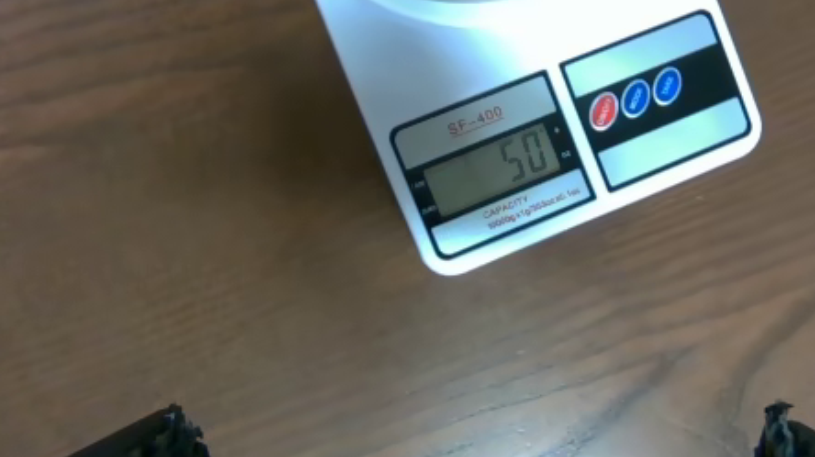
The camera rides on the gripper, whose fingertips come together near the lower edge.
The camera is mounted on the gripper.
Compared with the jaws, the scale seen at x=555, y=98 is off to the right.
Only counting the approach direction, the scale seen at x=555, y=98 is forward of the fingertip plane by 6.6 in.
